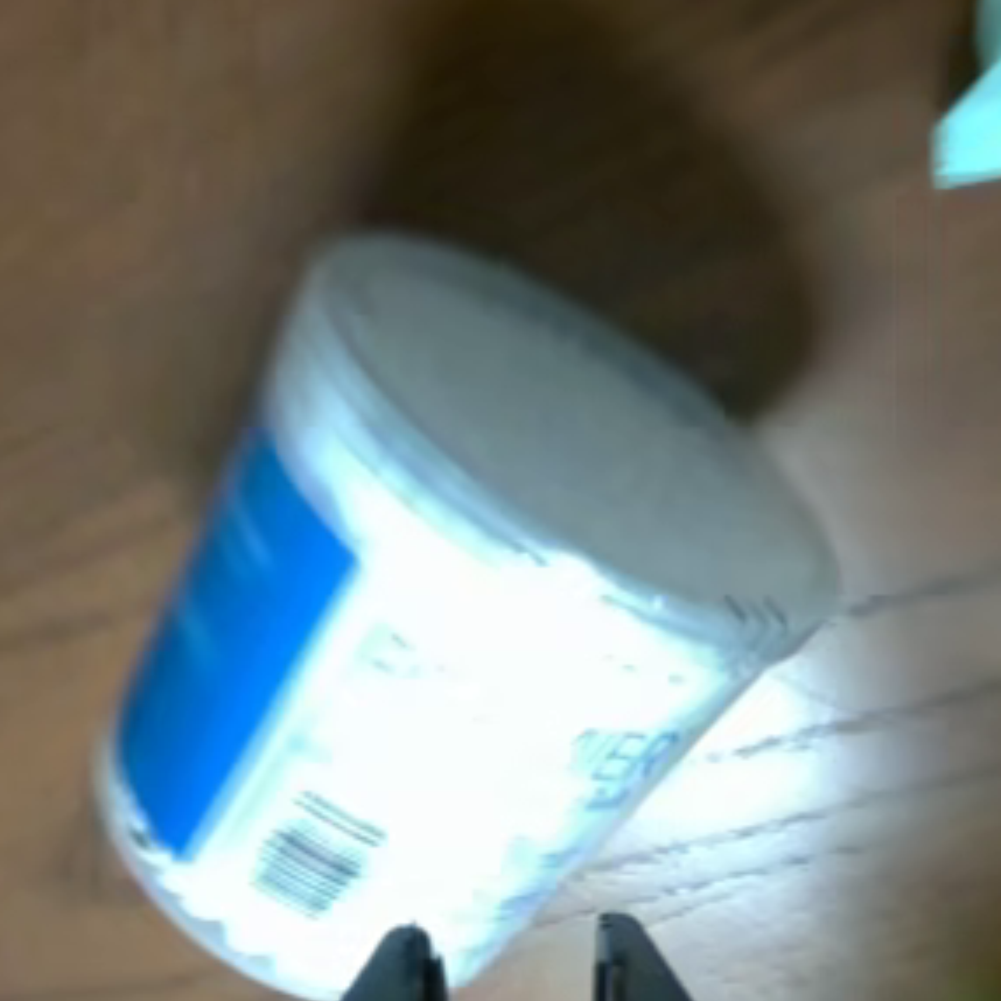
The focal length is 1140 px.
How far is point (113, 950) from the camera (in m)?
0.266
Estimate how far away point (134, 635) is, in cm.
22.6
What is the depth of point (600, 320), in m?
0.180
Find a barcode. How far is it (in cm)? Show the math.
Pixel: (316, 852)
Opposite edges: (277, 833), (354, 881)
Apparent span = √((354 - 277)² + (881 - 833)²) = 91 px
Actual span ≈ 1.2 cm
Distance = focal length × actual span / apparent span = 1140 × 1.2 / 91 = 15.0 cm
